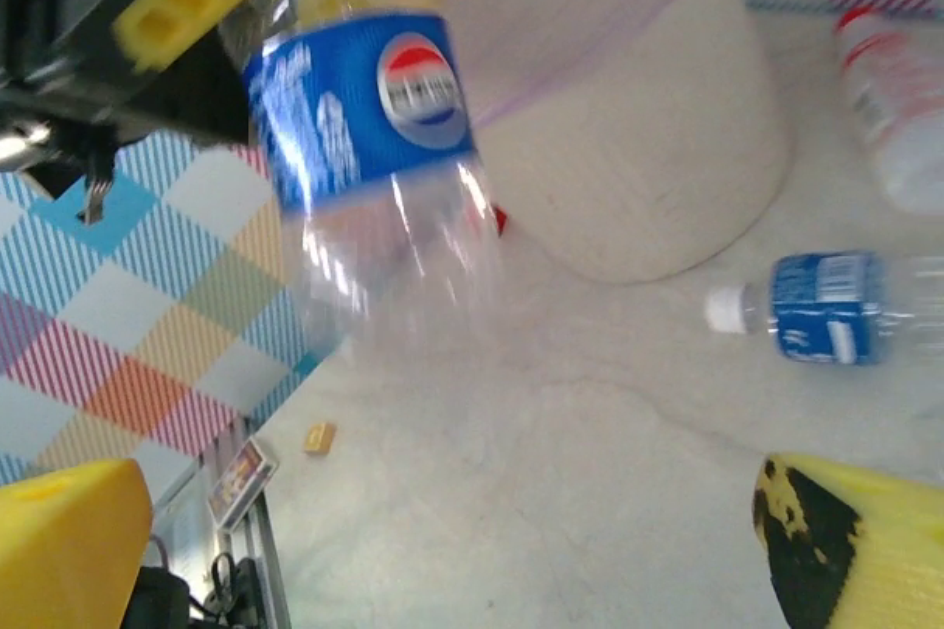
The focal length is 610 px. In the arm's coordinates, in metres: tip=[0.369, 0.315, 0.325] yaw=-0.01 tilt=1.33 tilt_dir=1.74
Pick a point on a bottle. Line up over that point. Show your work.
Bottle: pixel (378, 179)
Going straight down, the gripper lands: below the image
Error right in the image ≈ -0.015 m
Error up in the image ≈ 0.081 m
Image right, in the arm's axes = (cos(yaw), sin(yaw)) = (cos(-0.01), sin(-0.01)) = (1.000, -0.010)
Image up, in the arm's axes = (-sin(yaw), cos(yaw)) = (0.010, 1.000)
Move = error right × image right + error up × image up = -0.015 × (1.000, -0.010) + 0.081 × (0.010, 1.000) = (-0.014, 0.081) m
Goal = tip + move = (0.369, 0.315) + (-0.014, 0.081) = (0.355, 0.396) m
Distance to move = √((-0.014)² + 0.081²) = 0.082 m
Lined up to begin with (within 0.02 m)? 0.082 ≥ 0.02, so no
